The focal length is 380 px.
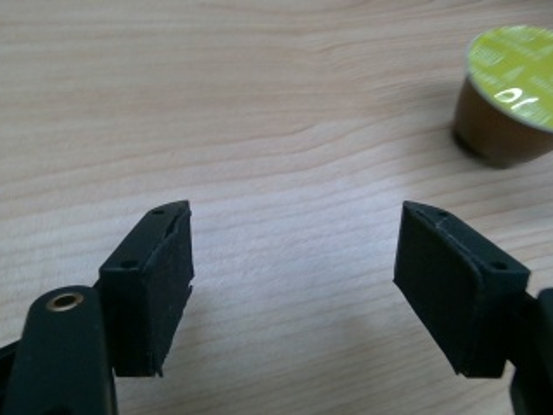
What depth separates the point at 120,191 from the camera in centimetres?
13.4

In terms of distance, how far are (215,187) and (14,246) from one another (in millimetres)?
69

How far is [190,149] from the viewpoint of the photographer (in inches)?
5.78

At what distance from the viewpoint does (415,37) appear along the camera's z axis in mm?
202

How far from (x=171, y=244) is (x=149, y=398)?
2.04 inches

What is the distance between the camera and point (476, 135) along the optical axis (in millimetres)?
146

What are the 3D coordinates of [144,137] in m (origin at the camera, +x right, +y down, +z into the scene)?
(-0.053, -0.028, 0.147)

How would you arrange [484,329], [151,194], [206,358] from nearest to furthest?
[484,329], [206,358], [151,194]

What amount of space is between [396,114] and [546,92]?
0.055 meters

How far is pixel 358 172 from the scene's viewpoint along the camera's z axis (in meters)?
0.150

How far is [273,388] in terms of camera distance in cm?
10.7

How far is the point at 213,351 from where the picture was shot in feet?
0.360

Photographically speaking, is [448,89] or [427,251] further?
[448,89]

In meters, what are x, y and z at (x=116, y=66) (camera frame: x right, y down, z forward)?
(-0.073, -0.064, 0.167)

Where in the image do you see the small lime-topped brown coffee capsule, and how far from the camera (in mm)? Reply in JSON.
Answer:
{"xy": [538, 94], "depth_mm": 127}

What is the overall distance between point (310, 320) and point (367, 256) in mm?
31

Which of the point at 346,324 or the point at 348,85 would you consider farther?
the point at 348,85

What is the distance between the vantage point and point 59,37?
173mm
